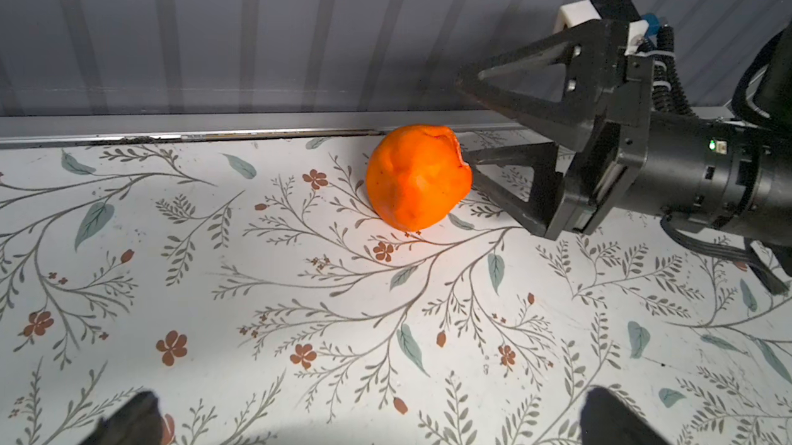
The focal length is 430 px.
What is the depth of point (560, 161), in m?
0.325
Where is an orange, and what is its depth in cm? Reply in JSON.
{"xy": [417, 177], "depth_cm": 28.0}
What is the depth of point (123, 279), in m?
0.255
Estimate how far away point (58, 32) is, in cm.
28.9
